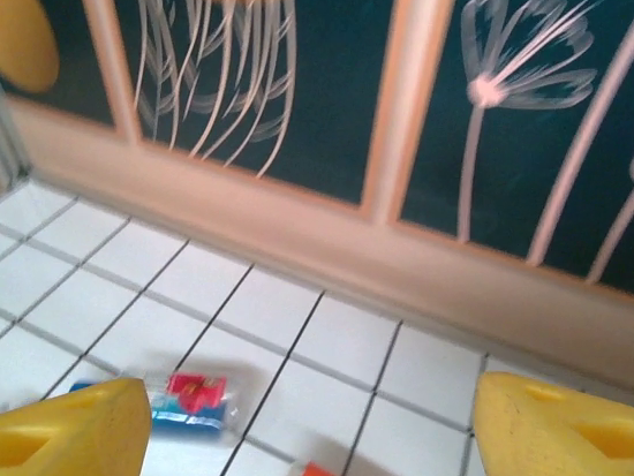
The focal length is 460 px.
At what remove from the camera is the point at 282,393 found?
1.545ft

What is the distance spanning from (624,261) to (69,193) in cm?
71.3

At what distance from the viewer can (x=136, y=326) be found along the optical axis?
0.515 meters

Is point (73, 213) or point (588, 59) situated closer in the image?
point (588, 59)

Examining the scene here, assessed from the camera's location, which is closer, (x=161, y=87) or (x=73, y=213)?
(x=161, y=87)

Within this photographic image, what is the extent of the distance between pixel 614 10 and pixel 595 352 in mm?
357

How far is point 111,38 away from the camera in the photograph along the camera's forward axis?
0.506m

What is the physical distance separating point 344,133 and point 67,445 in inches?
16.84

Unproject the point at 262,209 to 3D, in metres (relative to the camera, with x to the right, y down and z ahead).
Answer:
(-0.070, -0.037, 0.581)

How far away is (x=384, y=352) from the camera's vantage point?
1.690ft

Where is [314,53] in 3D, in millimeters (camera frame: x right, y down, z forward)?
(-3, -173, 423)

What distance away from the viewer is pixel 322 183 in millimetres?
516

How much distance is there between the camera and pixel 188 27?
458 mm

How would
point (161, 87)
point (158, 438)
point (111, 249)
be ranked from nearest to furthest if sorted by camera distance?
1. point (158, 438)
2. point (161, 87)
3. point (111, 249)

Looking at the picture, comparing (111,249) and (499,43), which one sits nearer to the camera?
(499,43)

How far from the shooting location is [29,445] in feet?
0.226

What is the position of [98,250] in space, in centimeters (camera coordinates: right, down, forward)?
(-29.1, 1.7, 59.5)

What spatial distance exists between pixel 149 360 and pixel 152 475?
0.121 meters

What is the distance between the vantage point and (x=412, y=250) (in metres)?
0.526

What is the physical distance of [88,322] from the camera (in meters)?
0.514

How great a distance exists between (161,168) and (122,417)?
0.573 m

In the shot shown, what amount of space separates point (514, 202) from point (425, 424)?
235 millimetres

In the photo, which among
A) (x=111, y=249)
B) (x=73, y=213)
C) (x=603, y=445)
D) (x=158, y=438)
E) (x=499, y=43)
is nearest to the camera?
(x=603, y=445)
